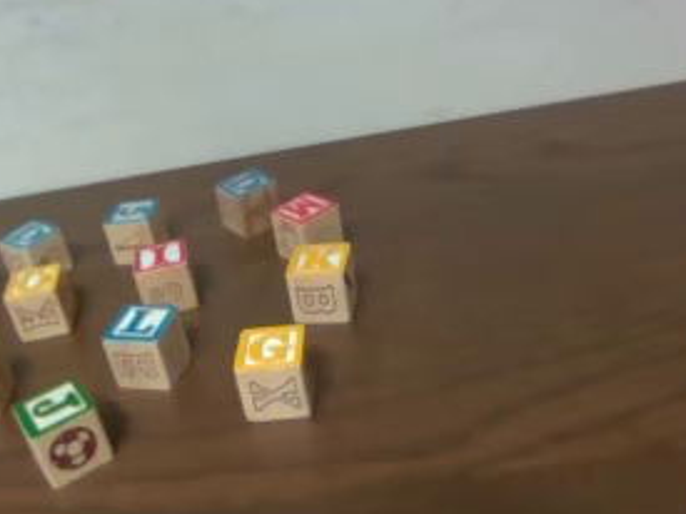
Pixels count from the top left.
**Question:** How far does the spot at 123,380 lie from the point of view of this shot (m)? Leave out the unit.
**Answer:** 0.388

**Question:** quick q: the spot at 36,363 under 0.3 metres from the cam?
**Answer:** No

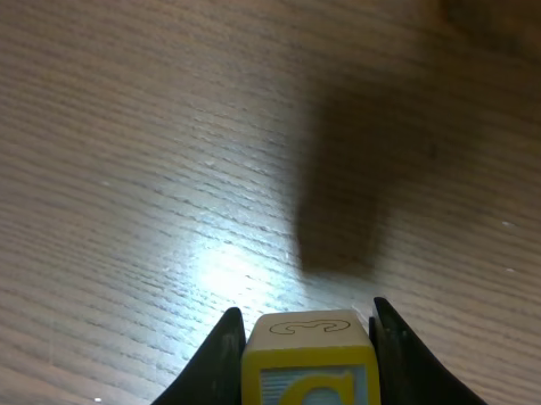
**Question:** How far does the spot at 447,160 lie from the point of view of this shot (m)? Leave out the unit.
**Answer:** 0.123

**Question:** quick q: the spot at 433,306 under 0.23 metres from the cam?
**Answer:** Yes

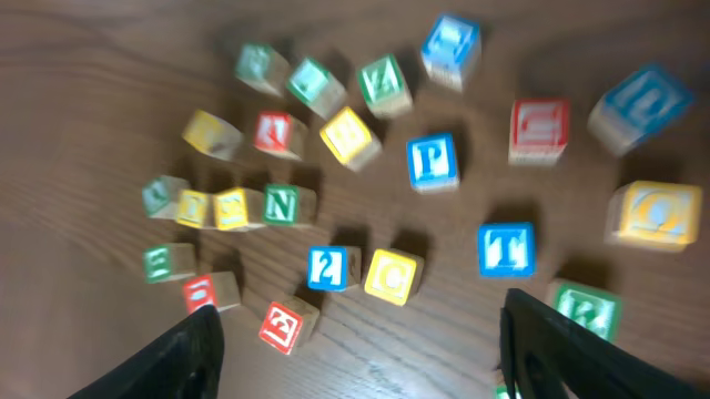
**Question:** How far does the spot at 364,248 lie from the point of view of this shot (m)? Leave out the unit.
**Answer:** 0.279

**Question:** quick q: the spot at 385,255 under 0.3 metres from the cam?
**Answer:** Yes

